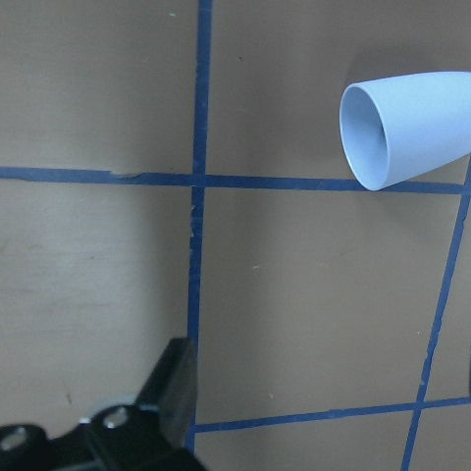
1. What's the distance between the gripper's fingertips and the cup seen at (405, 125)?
191 millimetres, roughly.
